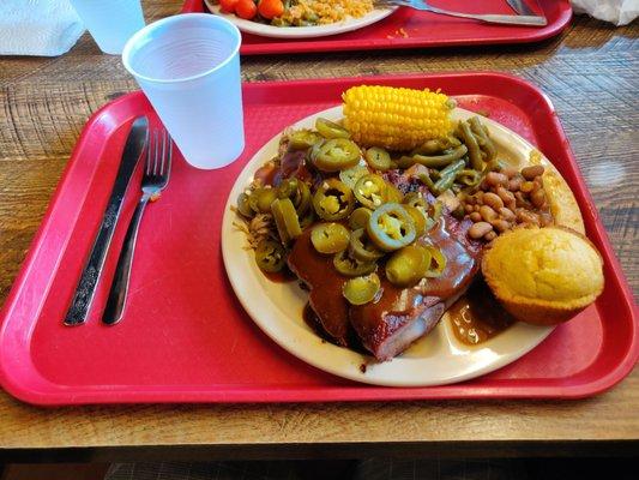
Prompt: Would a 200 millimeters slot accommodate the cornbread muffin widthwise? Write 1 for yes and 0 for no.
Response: 1

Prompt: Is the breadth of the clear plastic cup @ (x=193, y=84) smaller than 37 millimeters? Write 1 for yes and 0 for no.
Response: 0

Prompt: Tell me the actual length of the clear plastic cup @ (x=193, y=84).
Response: 122 millimeters

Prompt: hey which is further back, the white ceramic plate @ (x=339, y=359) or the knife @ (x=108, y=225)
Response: The knife

